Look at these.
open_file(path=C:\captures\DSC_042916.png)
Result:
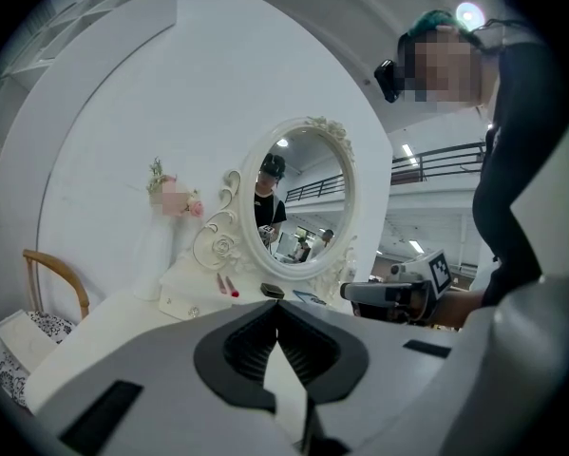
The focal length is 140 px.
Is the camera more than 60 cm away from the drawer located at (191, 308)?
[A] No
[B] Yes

A

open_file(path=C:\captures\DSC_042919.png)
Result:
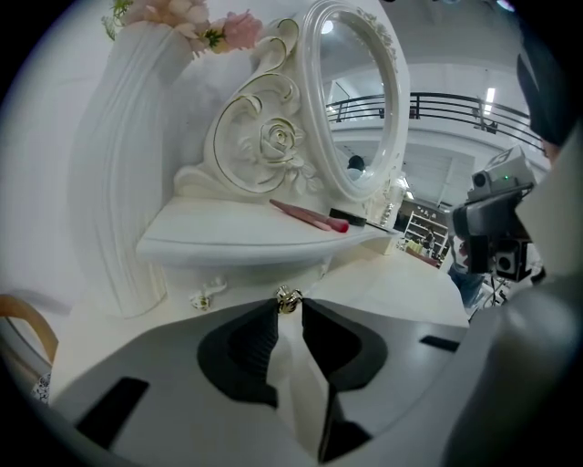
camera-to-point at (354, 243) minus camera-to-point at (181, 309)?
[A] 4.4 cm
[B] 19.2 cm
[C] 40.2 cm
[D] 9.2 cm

D

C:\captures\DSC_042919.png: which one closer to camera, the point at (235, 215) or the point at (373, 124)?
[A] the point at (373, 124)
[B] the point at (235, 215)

B

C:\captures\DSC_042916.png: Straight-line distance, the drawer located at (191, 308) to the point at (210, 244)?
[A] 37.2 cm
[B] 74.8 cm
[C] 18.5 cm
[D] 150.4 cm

C

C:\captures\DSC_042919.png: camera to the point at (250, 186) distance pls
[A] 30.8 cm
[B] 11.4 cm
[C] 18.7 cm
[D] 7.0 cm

C

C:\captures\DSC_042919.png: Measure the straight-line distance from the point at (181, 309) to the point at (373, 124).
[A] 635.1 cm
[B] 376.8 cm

B

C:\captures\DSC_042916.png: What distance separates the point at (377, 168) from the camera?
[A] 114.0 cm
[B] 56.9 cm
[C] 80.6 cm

C

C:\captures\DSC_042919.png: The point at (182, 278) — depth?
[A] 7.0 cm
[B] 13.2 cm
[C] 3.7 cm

A

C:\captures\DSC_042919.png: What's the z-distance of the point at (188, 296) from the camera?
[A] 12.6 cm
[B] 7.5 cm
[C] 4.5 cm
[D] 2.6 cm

B

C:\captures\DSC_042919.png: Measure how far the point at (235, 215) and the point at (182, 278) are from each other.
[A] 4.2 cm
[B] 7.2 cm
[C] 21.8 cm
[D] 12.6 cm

B

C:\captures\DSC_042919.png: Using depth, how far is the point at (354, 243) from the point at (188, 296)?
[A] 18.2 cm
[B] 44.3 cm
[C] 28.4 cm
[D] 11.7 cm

A

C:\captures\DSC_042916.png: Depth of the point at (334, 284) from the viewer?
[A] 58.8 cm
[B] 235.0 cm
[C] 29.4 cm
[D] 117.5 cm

A

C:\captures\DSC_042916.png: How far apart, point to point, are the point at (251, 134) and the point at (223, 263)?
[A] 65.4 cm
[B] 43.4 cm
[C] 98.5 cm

B

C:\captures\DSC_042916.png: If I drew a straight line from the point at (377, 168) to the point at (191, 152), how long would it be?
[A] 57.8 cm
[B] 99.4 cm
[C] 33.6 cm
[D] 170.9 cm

B

